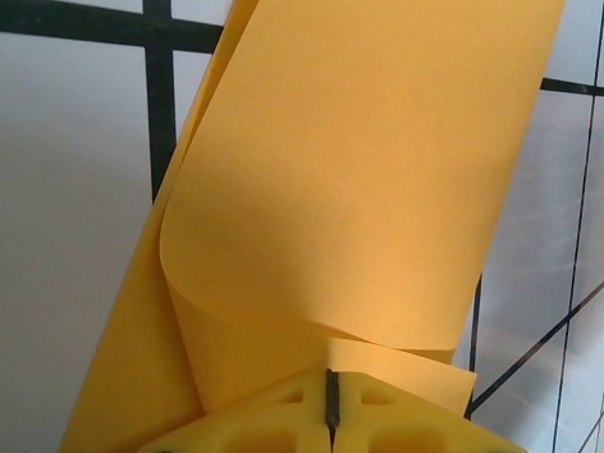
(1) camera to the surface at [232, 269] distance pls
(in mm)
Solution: About 78 mm
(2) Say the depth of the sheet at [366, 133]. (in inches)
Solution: About 3.7 in
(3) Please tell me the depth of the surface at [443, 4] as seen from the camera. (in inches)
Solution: About 4.1 in
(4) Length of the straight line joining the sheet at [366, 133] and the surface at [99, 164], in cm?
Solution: About 4.9 cm
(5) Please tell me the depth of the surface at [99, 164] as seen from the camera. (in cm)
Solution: About 6.2 cm
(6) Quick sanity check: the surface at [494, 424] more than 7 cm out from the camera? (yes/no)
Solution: Yes
